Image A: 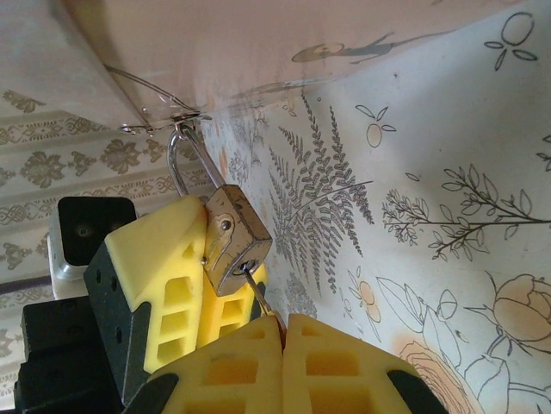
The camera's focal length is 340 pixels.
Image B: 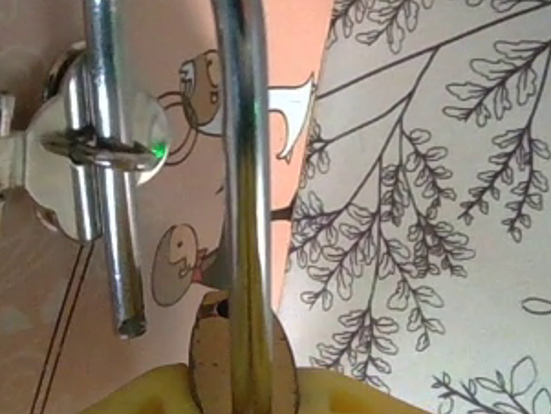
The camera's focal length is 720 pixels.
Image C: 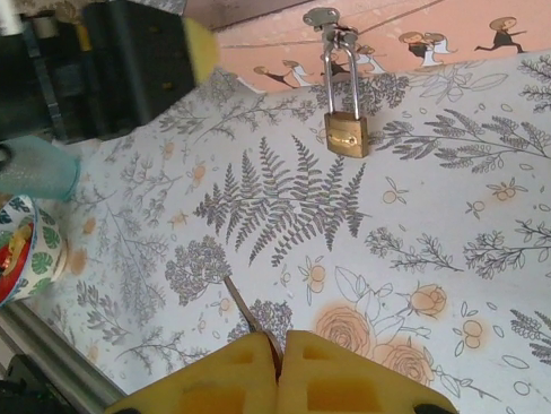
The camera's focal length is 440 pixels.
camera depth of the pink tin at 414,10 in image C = 22.6 cm
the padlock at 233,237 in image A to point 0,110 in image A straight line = 71.5 cm
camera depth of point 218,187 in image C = 36.8 cm
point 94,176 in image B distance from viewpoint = 8.3 cm
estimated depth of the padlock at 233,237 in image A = 10.7 cm
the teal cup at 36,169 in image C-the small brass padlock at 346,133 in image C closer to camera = The small brass padlock
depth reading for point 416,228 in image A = 10.1 cm
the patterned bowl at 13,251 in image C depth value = 46.8 cm
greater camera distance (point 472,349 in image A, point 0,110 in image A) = Point 0,110 in image A
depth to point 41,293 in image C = 49.7 cm
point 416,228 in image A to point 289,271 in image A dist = 15.8 cm
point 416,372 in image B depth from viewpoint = 12.3 cm
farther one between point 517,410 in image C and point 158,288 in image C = Point 158,288 in image C
